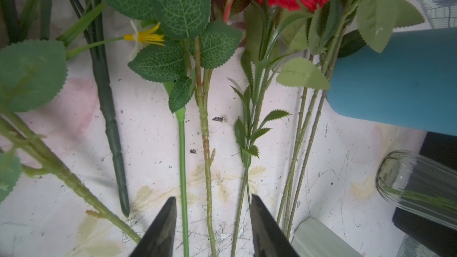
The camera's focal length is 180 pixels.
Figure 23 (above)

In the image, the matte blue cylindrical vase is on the right.
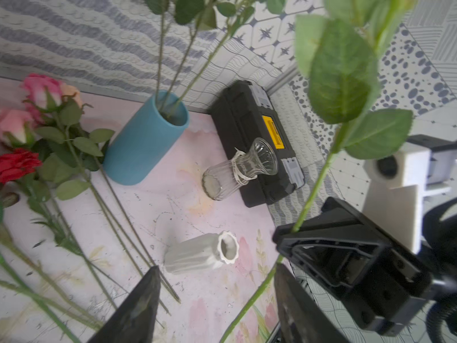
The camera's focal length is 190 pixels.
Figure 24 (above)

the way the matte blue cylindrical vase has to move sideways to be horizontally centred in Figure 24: right.
